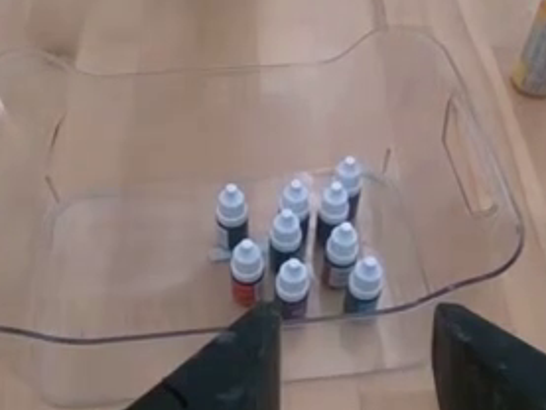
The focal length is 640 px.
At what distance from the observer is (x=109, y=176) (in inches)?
17.17

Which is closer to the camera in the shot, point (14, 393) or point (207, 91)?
point (14, 393)

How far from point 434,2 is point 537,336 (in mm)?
333

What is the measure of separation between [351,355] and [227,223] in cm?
10.3

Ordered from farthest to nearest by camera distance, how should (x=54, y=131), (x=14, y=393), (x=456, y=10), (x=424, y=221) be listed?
(x=456, y=10) → (x=54, y=131) → (x=424, y=221) → (x=14, y=393)

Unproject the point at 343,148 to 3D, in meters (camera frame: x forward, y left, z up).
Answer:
(0.457, -0.051, 0.039)

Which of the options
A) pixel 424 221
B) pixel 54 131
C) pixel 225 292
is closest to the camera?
pixel 225 292

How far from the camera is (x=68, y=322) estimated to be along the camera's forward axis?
0.364m

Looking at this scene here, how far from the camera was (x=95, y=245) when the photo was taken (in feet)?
1.310

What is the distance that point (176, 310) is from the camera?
37.0cm

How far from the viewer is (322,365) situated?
0.349 metres

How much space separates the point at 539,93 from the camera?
49.1cm

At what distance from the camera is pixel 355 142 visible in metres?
0.462

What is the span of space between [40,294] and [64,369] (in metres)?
0.053

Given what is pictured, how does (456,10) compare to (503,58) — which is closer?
(503,58)

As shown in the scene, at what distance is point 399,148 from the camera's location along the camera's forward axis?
45.9 cm

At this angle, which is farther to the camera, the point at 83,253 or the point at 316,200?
the point at 316,200

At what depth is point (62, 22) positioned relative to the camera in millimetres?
547

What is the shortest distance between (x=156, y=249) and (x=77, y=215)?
59mm

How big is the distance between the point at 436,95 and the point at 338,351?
0.237 metres

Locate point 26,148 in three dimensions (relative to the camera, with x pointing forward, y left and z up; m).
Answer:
(0.436, 0.164, 0.037)

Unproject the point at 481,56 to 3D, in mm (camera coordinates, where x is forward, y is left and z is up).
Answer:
(530, -172, 122)

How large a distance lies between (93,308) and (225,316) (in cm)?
7.6
